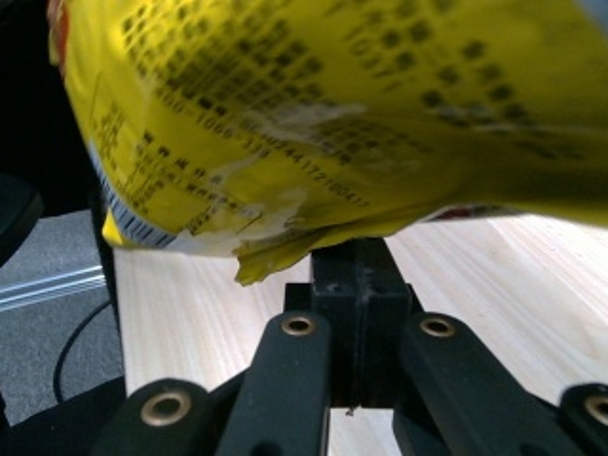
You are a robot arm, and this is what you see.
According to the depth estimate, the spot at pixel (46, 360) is 93.2 centimeters from the camera.
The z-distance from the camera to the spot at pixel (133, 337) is 23.4 centimeters.
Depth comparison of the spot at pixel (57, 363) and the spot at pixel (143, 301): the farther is the spot at pixel (57, 363).
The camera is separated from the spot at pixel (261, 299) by 25.4 centimeters.
